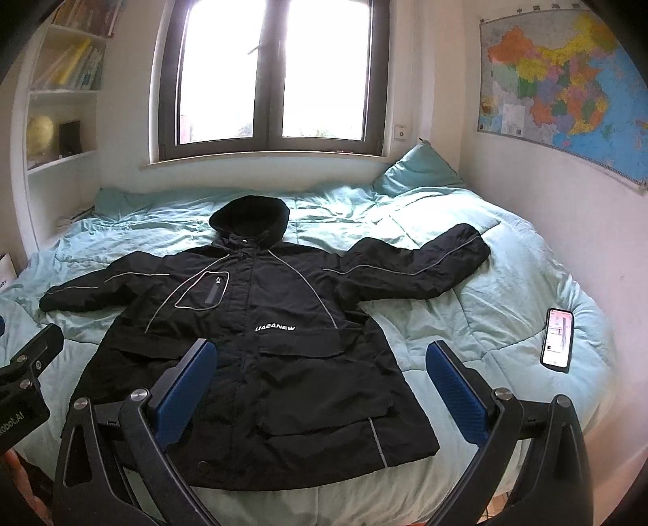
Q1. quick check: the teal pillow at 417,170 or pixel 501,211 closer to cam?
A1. pixel 501,211

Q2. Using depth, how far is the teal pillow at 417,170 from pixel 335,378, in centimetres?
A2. 99.4 centimetres

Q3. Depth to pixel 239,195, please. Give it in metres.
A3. 1.113 metres

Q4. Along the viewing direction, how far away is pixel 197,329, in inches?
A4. 17.0 inches

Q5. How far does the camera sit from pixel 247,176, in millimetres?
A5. 1129 millimetres

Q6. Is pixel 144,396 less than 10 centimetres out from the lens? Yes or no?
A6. yes

